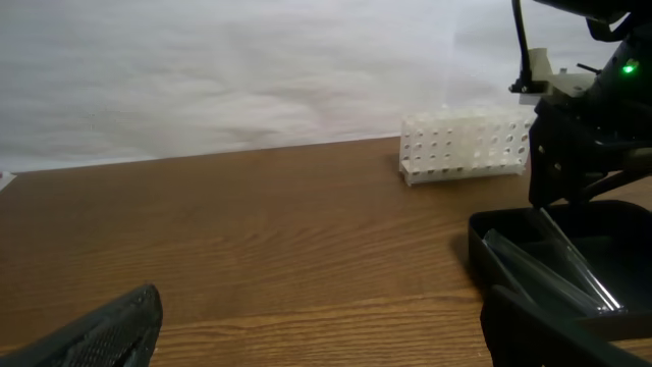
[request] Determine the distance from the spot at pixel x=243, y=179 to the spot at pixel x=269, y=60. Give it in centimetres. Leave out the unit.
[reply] 20.6
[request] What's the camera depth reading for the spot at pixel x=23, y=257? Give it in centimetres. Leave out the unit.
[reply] 40.0
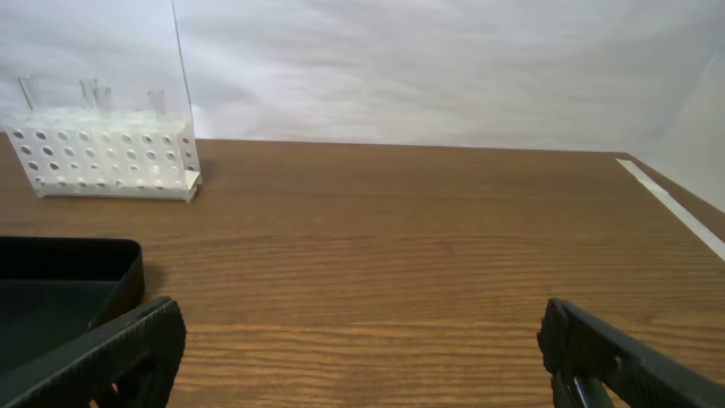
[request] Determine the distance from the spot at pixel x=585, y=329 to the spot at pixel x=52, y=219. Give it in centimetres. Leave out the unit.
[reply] 51.1
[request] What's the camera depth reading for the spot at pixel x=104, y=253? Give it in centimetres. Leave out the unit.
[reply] 32.0
